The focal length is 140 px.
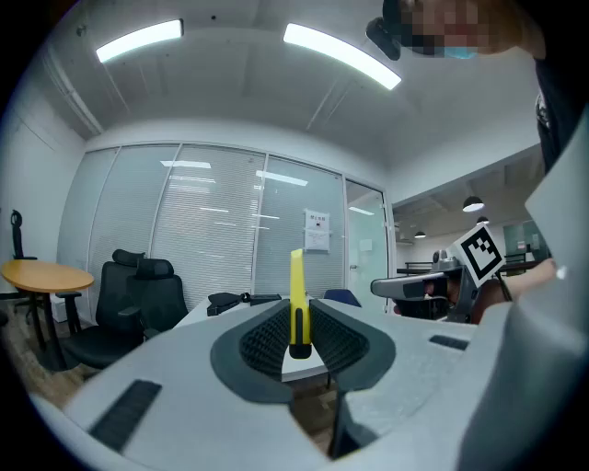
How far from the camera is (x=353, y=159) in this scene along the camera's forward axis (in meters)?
1.989

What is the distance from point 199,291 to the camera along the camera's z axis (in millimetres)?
1064

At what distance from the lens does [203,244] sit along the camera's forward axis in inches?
45.29

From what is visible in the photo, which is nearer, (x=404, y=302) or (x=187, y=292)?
(x=404, y=302)

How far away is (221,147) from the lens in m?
1.335

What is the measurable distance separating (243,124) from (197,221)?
136.8 cm

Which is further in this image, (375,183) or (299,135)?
(375,183)

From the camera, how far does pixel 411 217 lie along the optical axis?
162.37 inches

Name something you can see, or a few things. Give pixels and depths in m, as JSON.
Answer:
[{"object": "notice", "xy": [315, 234], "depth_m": 1.534}]

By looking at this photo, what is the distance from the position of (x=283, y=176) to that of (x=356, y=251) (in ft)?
4.344

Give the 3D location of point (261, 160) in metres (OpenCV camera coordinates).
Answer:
(-0.399, -0.847, 1.486)

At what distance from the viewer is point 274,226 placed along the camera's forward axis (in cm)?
141.3

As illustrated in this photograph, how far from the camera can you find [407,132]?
1.748 meters

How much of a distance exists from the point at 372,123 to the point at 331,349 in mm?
3023

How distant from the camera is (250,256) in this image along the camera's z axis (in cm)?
128.3

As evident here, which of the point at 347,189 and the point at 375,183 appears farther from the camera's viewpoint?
the point at 375,183

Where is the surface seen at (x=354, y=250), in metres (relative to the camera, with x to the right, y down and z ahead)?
(0.769, 0.232, 1.732)

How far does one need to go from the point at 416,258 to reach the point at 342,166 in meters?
5.009
